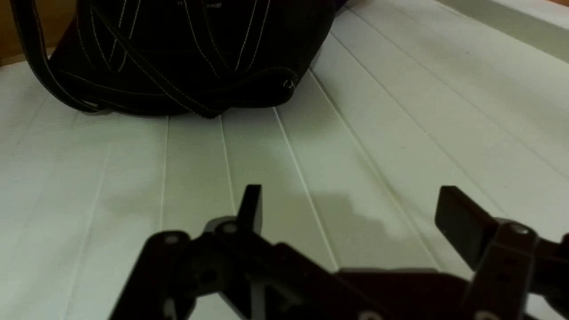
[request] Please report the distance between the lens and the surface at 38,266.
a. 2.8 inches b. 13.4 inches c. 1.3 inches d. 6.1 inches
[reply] b.
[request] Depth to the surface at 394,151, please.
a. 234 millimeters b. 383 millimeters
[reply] b.
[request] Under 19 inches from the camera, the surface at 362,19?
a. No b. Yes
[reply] a.
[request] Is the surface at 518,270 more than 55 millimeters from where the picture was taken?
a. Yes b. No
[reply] a.
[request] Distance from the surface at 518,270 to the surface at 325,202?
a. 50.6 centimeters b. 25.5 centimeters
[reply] b.
